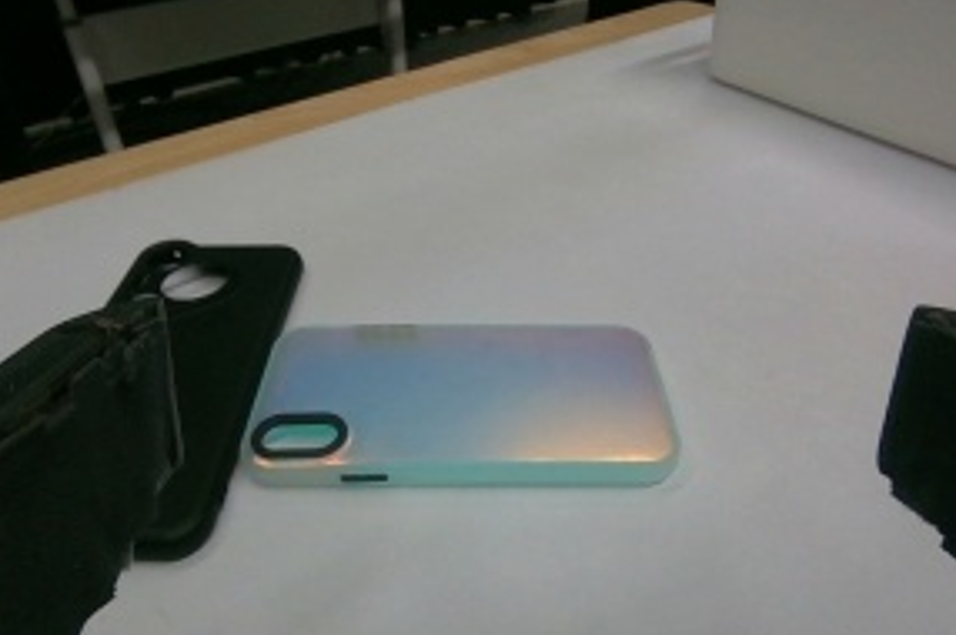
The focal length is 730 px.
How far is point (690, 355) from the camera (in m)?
0.287
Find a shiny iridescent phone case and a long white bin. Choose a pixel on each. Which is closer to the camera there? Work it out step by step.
Shiny iridescent phone case: pixel (472, 402), depth ≈ 25.7 cm
Long white bin: pixel (944, 55), depth ≈ 37.9 cm
Depths: 25.7 < 37.9
Answer: shiny iridescent phone case
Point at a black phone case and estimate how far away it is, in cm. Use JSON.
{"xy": [222, 342], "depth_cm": 28.6}
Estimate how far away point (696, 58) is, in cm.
55.4
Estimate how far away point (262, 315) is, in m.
0.299
